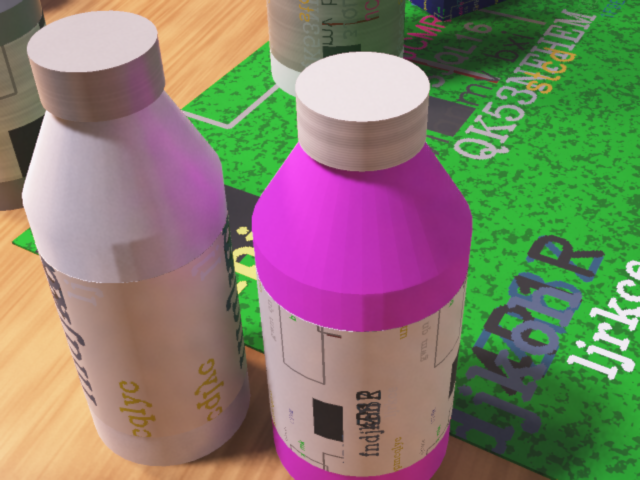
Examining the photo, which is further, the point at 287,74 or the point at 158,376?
the point at 287,74

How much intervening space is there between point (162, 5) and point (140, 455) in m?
0.325

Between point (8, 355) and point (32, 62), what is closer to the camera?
point (32, 62)

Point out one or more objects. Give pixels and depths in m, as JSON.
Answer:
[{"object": "bottle", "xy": [135, 242], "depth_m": 0.208}]

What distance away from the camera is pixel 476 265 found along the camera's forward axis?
33.0 centimetres

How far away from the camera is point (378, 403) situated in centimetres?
22.2

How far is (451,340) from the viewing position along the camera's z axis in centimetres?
22.4

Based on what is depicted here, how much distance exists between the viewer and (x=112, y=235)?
207 mm

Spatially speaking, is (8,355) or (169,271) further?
(8,355)

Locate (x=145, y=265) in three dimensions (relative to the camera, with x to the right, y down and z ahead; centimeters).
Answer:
(-4.3, 0.6, 21.4)

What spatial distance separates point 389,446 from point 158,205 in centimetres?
9.1

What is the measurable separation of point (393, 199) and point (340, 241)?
0.015m

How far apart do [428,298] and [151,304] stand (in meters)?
0.072

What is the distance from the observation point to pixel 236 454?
0.885 ft

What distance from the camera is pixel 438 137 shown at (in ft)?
1.302

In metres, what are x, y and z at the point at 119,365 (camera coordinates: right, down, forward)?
(-0.055, 0.035, 0.237)

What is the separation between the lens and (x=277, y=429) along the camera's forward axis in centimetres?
25.5

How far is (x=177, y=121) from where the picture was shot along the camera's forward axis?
8.41 inches
